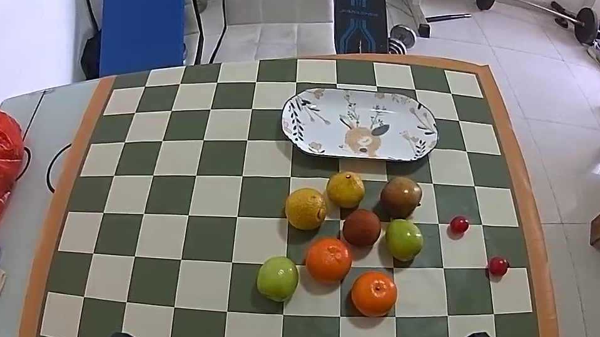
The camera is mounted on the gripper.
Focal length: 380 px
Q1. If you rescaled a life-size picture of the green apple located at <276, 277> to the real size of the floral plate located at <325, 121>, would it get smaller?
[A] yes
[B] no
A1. B

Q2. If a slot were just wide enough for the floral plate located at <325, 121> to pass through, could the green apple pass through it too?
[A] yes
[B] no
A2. A

